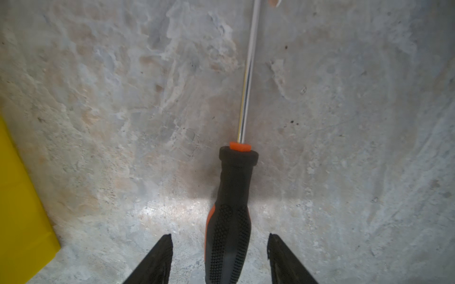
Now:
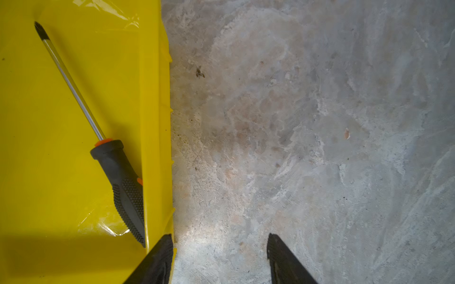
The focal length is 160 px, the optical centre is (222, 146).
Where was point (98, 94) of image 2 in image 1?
out of view
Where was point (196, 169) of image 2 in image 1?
[40, 120]
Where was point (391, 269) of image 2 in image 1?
[405, 231]
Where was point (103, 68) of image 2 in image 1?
out of view
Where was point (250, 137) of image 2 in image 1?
[100, 49]
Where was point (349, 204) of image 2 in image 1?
[305, 131]
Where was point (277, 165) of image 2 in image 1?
[158, 88]
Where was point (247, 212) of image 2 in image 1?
[135, 171]
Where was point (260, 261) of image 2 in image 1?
[176, 237]
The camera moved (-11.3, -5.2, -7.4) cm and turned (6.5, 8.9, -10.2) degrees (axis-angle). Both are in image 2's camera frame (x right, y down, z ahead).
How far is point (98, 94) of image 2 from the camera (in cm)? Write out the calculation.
Match in image 1: out of view, so can't triangulate
Depth ~ 15.0 cm
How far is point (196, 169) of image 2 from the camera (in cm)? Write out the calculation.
Match in image 1: (40, 120)
Lens distortion: small
With the camera's turn undone = (40, 120) rotated by (-6.5, -8.9, 10.2) degrees = (-15, 94)
Parallax in x = -15 - 196 = -211 px
Pixels from centre = -15 - 222 = -237 px
Depth = (focal length * move right - pixels from centre * move ahead) / parallax = (160 * (-11.3) - (-237) * (-7.4)) / (-211) = (-1808 - 1753.8) / (-211) = -3561.8 / (-211) = 16.9 cm
